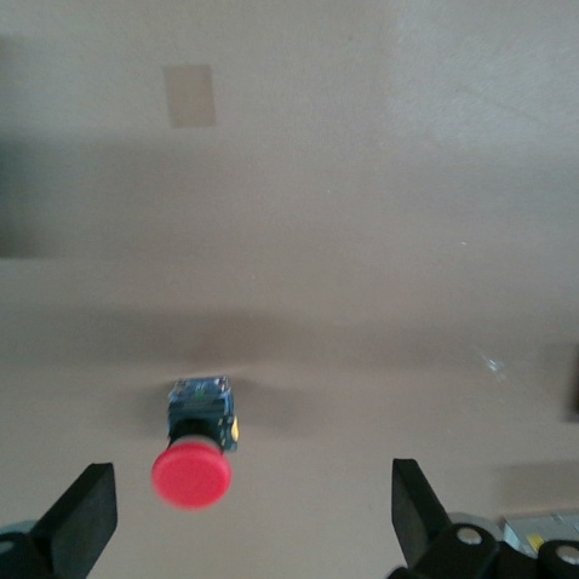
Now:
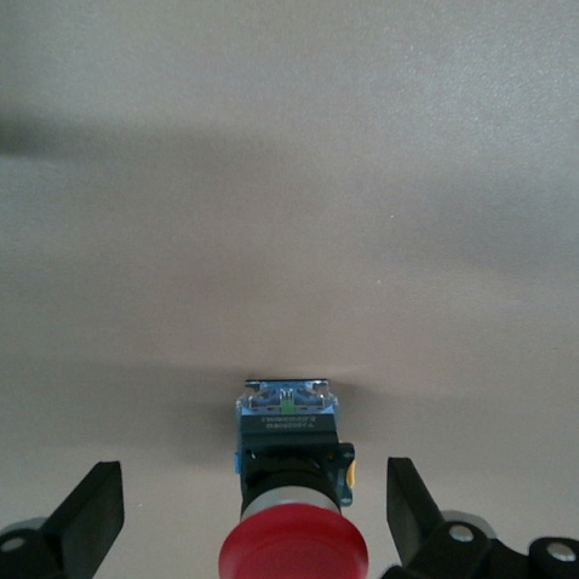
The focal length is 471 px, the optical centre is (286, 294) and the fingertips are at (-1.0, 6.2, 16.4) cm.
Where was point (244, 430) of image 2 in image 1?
[174, 409]
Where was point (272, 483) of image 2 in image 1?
[186, 436]
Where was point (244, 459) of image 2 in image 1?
[173, 426]
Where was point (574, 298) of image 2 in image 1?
[373, 315]
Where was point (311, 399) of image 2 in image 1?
[215, 389]
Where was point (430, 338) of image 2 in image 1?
[289, 346]
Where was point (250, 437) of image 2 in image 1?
[177, 413]
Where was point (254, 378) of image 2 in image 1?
[183, 378]
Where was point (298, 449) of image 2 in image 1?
[205, 418]
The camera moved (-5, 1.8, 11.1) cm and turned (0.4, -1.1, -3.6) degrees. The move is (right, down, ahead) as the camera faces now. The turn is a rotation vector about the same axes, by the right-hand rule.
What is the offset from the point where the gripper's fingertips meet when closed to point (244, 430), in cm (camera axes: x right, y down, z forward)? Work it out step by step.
Same point in image 1: (174, 409)
Lens distortion: small
With the camera's turn undone = (174, 409) rotated by (-0.4, 1.1, 3.6) degrees = (176, 405)
Disparity in x = 176 - 244 = -68 px
Pixels from centre = 176 - 286 = -110 px
Depth = (focal length · move right - pixels from centre · move ahead) / disparity = (471 · (-5) - (-110) · 11.1) / (-68) = (-2355 - (-1221)) / (-68) = -1134 / (-68) = 16.7 cm
Right of the camera = (x - centre x) · depth / focal length = (244 - 286) · 16.7 / 471 = -1.5 cm
Down from the camera = (y - centre y) · depth / focal length = (430 - 294) · 16.7 / 471 = 4.8 cm
Offset = (right, down, depth) - fingertips = (-1.5, 4.8, 16.7) - (-1.0, 6.2, 16.4) = (-0.5, -1.4, 0.3) cm
Between the fingers? maybe
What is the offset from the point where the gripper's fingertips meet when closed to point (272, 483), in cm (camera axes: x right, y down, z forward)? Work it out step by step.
Same point in image 1: (186, 436)
Lens distortion: small
With the camera's turn undone = (186, 436) rotated by (-0.4, 1.1, 3.6) degrees = (186, 433)
Disparity in x = 186 - 272 = -86 px
Pixels from centre = 186 - 286 = -100 px
Depth = (focal length · move right - pixels from centre · move ahead) / disparity = (471 · (-5) - (-100) · 11.1) / (-86) = (-2355 - (-1110)) / (-86) = -1245 / (-86) = 14.5 cm
Right of the camera = (x - centre x) · depth / focal length = (272 - 286) · 14.5 / 471 = -0.4 cm
Down from the camera = (y - centre y) · depth / focal length = (483 - 294) · 14.5 / 471 = 5.8 cm
Offset = (right, down, depth) - fingertips = (-0.4, 5.8, 14.5) - (-1.0, 6.2, 16.4) = (0.6, -0.4, -1.9) cm
Between the fingers? yes
